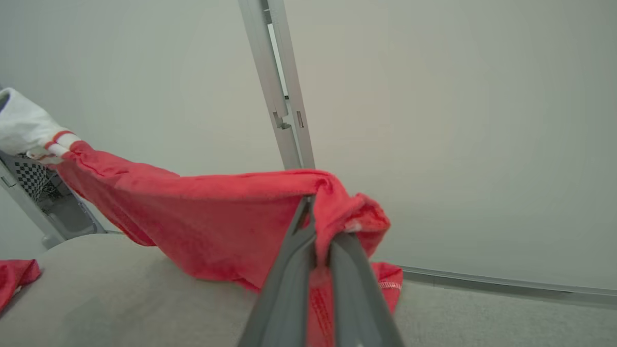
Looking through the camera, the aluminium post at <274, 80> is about 49.0 centimetres away.
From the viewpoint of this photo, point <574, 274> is 49.0 centimetres away.
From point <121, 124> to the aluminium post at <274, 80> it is 46.1 centimetres.
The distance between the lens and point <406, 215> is 54.4 centimetres.
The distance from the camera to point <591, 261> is 46.7 centimetres.
